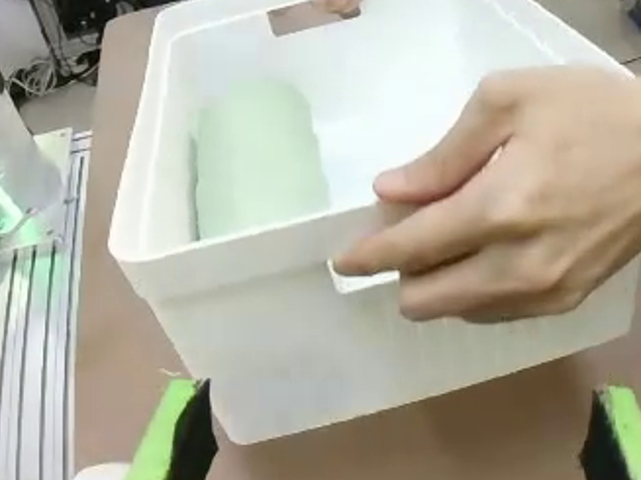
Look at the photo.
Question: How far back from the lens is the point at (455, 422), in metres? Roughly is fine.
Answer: About 0.55 metres

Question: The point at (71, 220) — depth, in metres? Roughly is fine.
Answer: About 0.96 metres

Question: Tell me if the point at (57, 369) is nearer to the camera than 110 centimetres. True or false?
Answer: True

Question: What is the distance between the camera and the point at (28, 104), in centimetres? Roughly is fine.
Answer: About 245 centimetres

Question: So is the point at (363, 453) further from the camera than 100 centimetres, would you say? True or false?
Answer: False

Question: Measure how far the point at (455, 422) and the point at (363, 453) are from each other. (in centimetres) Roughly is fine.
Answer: About 8 centimetres

